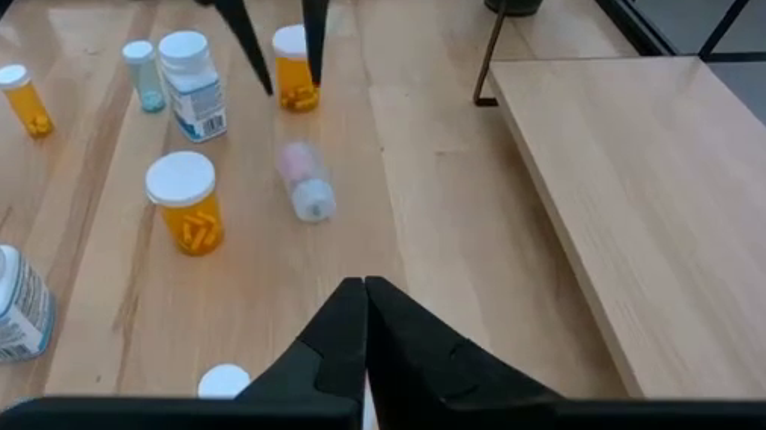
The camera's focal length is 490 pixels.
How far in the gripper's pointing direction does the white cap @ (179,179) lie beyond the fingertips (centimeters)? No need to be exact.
21
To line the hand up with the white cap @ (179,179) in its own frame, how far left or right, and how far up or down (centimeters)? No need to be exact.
left by 10, then down by 4
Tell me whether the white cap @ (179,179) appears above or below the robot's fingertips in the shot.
above
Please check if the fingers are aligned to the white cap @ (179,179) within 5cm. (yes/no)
no
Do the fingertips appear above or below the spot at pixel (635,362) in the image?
above
